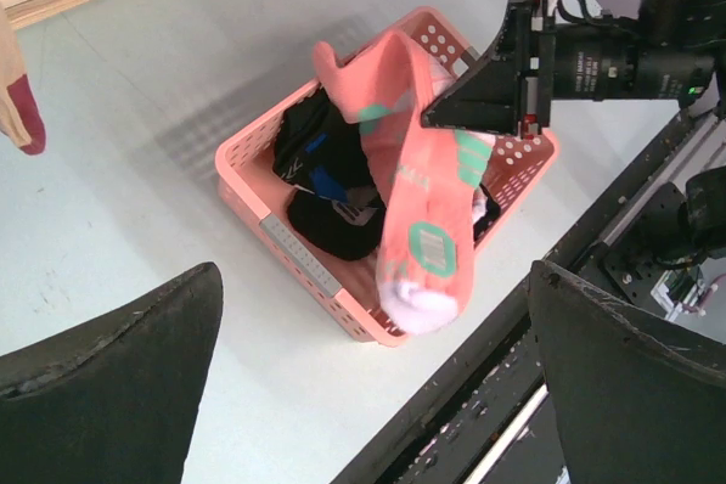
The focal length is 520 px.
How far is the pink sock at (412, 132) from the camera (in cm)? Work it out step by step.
True size ≈ 23.8 cm
Edge pixels: (385, 34), (462, 310)
Size in pixels = √((462 − 385)² + (310 − 34)²) = 287 px
Depth = focal length × true size ÷ size in pixels = 520 × 23.8 ÷ 287 = 43.1 cm
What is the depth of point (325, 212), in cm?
48.8
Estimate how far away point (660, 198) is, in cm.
68.4
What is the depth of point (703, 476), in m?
0.070
